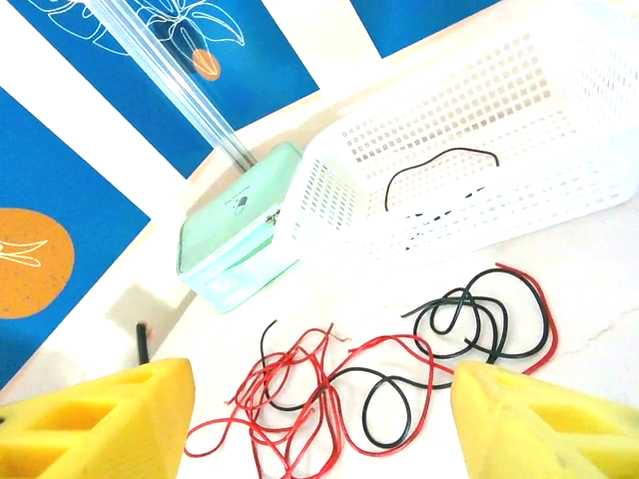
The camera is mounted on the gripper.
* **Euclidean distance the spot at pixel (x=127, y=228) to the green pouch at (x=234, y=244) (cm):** 27.9
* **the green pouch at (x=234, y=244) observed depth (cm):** 52.1
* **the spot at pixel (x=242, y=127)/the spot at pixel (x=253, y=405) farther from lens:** spot at pixel (x=242, y=127)
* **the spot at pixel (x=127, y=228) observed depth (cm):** 68.7
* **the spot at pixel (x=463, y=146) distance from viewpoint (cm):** 50.4
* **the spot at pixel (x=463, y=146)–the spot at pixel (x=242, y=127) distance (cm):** 46.6
